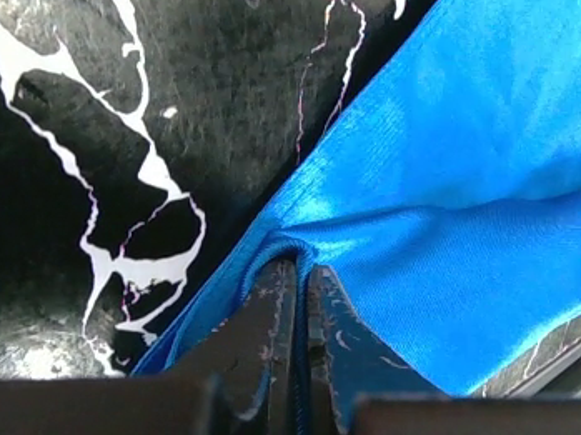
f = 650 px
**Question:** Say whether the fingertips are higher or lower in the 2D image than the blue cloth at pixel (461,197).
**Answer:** lower

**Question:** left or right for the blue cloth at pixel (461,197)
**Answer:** right

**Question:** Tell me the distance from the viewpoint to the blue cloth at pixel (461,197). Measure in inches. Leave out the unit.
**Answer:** 7.2

